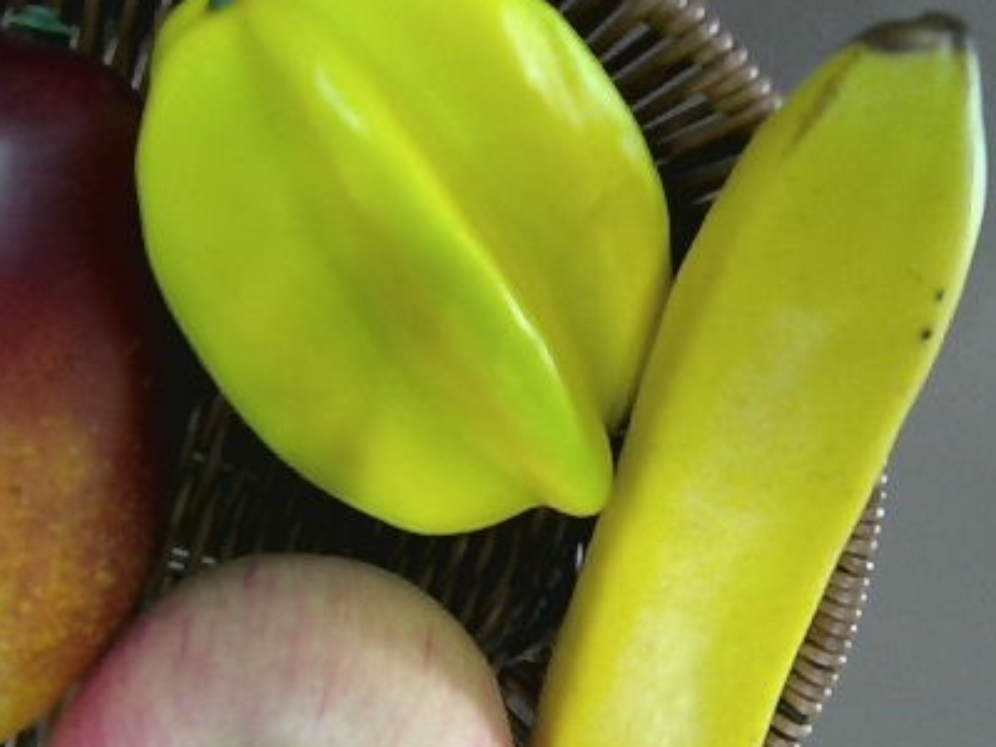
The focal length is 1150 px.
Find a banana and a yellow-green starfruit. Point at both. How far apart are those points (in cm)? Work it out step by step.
Banana: pixel (822, 275), depth ≈ 14.9 cm
Yellow-green starfruit: pixel (402, 195), depth ≈ 13.7 cm
Offset in the image plane ≈ 5.5 cm
Depth offset = 14.9 - 13.7 = 1.2 cm
Distance = √(offset in the image plane² + depth offset²) = √(5.5² + 1.2²) = 5.6 cm
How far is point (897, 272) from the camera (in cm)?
14.7
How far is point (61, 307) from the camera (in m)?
0.156
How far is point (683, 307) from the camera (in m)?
0.165
